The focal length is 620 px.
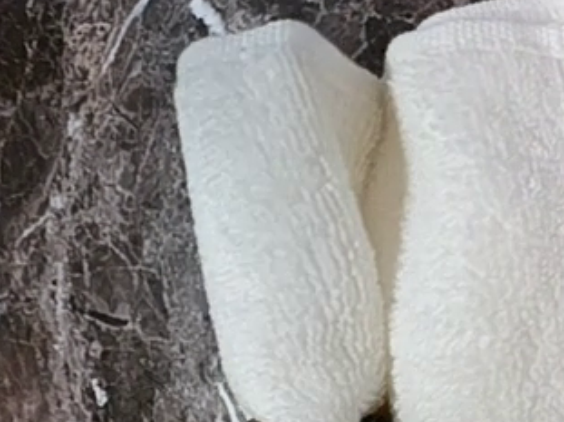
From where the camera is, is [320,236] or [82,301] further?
[82,301]

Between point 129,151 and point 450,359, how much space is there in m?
0.116

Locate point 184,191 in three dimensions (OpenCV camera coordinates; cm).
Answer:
(-2.5, -0.5, 15.5)

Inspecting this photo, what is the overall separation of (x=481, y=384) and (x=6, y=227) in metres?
0.171

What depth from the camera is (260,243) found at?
0.094m

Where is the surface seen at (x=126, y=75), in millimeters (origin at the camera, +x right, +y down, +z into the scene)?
(-48, -41, 183)

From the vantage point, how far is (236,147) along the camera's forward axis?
0.324ft

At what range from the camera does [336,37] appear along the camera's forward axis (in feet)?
0.461

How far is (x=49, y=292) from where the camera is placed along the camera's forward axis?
177 millimetres

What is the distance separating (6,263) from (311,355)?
14.4cm

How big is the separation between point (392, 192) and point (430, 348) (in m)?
0.026

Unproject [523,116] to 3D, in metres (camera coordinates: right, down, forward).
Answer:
(0.040, -0.015, 0.096)

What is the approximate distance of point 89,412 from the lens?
6.14 inches

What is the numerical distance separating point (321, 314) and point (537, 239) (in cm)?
3.4

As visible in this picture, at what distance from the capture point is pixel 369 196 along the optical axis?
3.98 inches

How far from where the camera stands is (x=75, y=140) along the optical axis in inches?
7.43

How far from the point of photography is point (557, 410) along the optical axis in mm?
81

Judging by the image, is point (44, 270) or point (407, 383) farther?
point (44, 270)

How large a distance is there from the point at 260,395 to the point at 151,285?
0.234ft

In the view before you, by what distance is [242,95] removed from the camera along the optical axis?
0.101 metres

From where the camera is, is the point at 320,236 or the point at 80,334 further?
the point at 80,334

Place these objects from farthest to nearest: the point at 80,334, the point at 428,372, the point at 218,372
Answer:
the point at 80,334 → the point at 218,372 → the point at 428,372

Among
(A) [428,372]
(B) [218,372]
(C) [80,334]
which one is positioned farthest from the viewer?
(C) [80,334]
